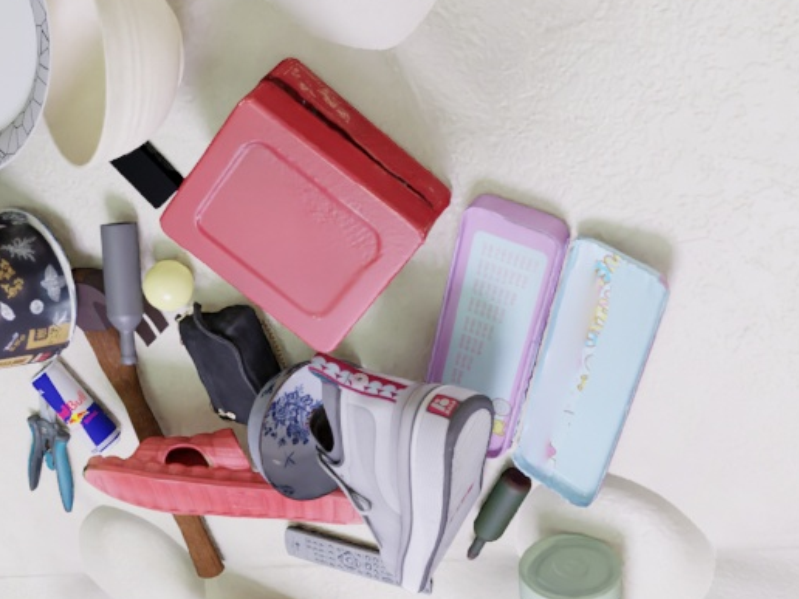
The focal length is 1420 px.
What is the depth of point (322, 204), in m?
0.913
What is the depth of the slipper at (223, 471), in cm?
117.8
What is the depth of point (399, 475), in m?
1.004
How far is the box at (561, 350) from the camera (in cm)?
98.7
